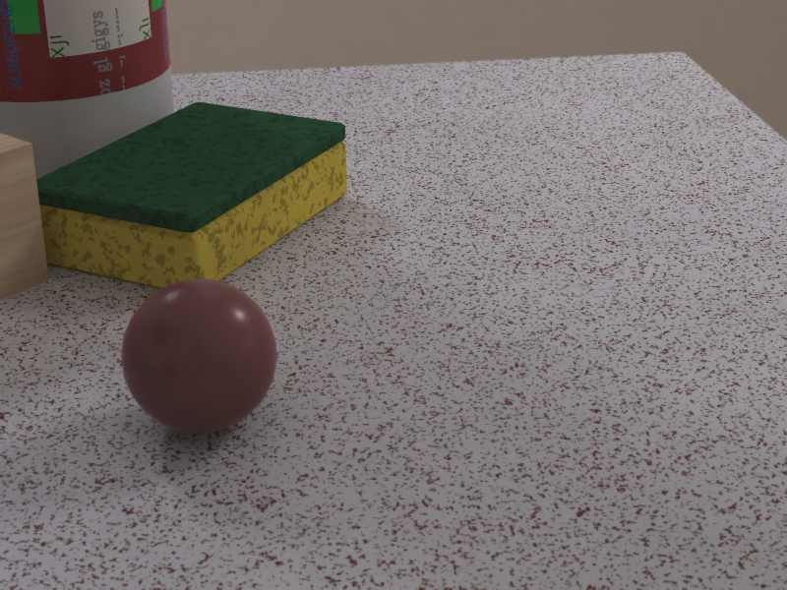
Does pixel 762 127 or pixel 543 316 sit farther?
pixel 762 127

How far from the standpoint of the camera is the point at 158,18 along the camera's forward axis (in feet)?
1.716

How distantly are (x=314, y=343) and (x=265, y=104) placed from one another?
23.7 centimetres

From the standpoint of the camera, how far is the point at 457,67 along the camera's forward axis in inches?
26.76

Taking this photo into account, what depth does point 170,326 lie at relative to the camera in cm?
34.8

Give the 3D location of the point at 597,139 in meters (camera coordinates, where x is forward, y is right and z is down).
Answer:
(0.581, 0.084, -0.064)

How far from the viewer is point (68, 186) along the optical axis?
457 mm

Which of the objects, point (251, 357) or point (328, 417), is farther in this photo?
point (328, 417)

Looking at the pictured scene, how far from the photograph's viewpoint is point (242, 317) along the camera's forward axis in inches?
13.93

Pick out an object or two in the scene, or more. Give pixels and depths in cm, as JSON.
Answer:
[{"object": "sponge", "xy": [191, 194], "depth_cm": 44.9}]

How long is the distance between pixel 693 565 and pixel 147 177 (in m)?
0.232

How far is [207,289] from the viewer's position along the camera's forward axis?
1.168 feet

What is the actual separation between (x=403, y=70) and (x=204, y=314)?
13.75 inches

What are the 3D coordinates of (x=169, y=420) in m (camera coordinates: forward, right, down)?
(0.355, -0.056, 0.031)

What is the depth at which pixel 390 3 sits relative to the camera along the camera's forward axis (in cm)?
279.5

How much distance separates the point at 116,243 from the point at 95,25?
0.093 m

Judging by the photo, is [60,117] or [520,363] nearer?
[520,363]

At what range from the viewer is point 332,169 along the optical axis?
1.670 feet
